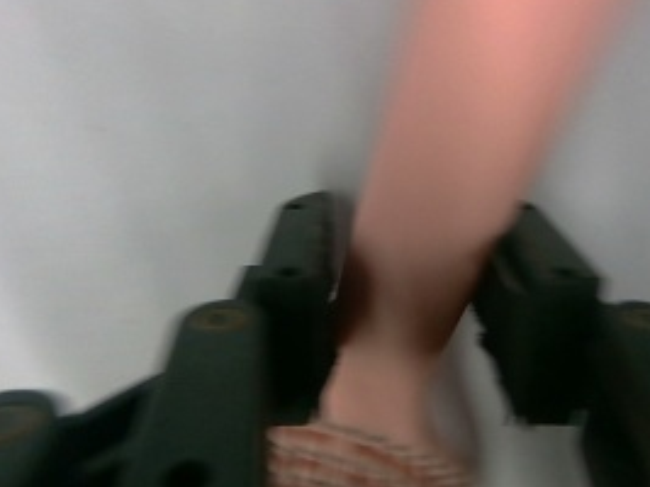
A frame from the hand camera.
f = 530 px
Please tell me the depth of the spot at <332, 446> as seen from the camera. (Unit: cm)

Somewhere near 10.0cm.

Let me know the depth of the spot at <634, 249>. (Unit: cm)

Estimated at 11.4cm.

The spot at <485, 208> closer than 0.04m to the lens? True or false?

False.

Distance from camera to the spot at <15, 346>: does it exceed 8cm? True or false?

True.

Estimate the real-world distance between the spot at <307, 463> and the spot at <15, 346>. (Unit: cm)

9.8cm

